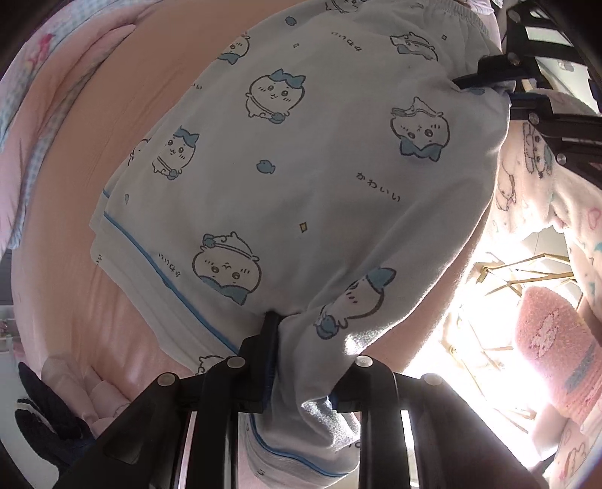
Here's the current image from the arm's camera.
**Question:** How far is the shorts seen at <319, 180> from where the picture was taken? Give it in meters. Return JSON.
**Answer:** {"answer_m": 0.103}

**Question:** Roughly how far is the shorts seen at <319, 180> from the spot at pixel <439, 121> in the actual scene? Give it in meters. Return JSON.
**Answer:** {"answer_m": 0.071}

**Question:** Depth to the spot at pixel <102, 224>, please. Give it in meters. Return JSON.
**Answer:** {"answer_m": 0.139}

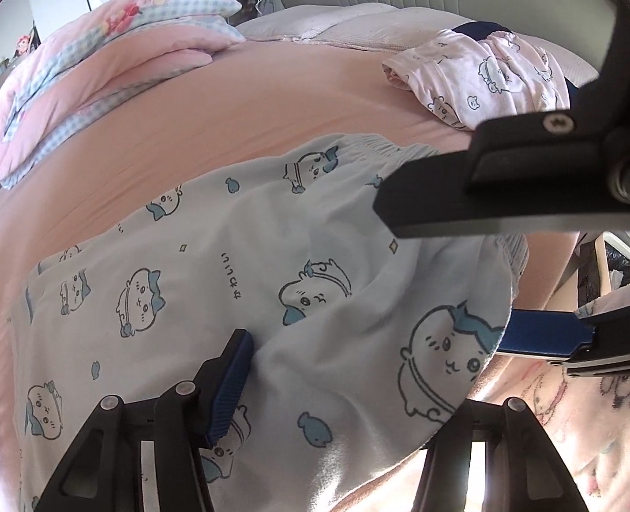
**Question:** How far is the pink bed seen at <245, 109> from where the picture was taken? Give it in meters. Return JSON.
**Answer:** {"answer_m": 0.268}

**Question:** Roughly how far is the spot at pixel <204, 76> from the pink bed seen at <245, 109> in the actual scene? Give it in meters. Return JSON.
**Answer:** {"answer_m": 0.296}

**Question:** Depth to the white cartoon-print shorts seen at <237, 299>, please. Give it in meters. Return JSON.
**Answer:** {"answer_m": 0.125}

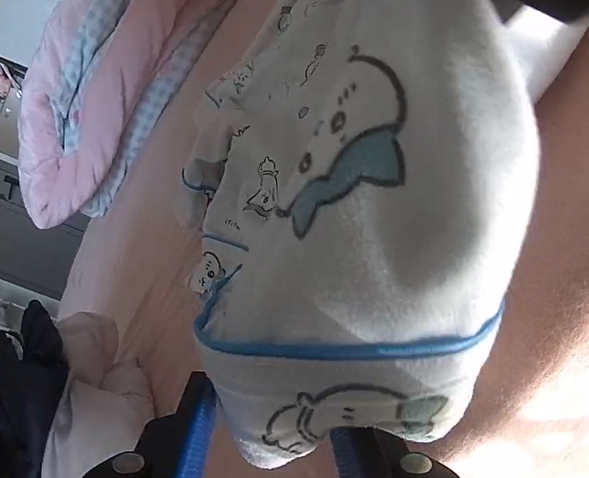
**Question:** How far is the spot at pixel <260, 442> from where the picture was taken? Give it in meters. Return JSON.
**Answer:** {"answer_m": 0.089}

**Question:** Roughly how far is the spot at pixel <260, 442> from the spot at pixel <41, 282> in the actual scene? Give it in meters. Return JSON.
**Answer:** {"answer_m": 3.170}

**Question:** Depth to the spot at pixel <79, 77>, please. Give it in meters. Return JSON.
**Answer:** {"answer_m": 0.769}

